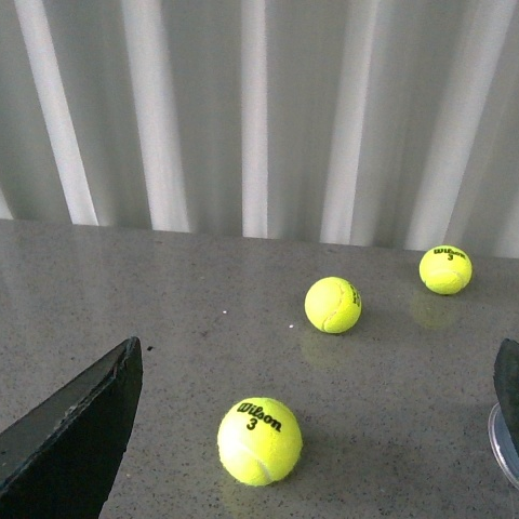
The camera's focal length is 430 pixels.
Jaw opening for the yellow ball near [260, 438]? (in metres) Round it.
Around 0.06 m
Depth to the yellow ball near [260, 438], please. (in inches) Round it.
Around 13 in
